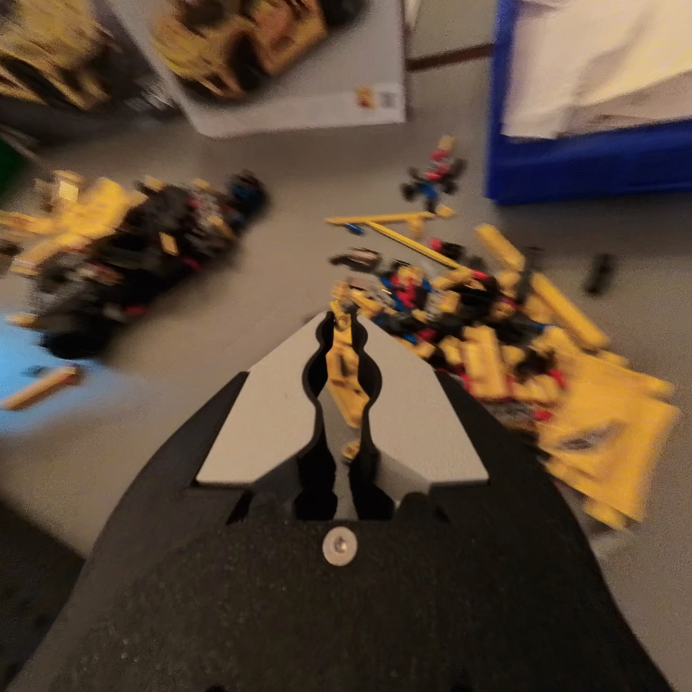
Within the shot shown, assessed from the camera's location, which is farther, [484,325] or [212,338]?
[212,338]

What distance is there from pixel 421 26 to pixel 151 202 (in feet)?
1.119

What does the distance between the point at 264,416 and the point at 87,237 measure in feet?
0.861

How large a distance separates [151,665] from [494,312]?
0.615 ft

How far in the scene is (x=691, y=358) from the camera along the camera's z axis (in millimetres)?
146

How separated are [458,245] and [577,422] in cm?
12.6

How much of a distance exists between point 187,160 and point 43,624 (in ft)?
1.468

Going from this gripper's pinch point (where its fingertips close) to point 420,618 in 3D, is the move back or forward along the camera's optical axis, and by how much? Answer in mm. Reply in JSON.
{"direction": "back", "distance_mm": 110}

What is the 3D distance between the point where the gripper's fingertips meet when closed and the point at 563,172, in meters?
0.142

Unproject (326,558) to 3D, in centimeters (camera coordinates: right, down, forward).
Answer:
(-0.3, 3.6, 4.9)

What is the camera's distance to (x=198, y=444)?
0.234ft

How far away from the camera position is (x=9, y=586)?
0.641ft

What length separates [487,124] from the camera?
0.783 ft

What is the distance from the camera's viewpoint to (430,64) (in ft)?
0.944

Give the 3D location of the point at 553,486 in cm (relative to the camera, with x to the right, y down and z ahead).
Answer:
(4.5, 3.0, 6.2)

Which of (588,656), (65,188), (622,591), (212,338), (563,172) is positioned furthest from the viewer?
(65,188)

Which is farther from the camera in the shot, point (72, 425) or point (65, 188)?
point (65, 188)

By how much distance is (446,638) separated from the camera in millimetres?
40

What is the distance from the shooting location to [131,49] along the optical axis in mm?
358

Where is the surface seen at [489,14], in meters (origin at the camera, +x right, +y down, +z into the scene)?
(0.142, -0.329, 0.288)

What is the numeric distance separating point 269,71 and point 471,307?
11.87 inches

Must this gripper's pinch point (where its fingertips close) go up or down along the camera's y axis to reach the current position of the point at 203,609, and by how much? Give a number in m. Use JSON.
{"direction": "down", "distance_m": 0.054}

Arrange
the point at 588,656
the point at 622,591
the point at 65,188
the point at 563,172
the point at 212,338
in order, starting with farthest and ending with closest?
the point at 65,188
the point at 212,338
the point at 563,172
the point at 622,591
the point at 588,656

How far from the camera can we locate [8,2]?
33.5cm

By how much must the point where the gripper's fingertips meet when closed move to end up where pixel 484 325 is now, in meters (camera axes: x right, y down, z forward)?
(0.083, 0.003, 0.020)

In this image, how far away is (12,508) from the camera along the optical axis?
0.245 m

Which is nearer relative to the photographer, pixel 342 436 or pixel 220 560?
pixel 220 560
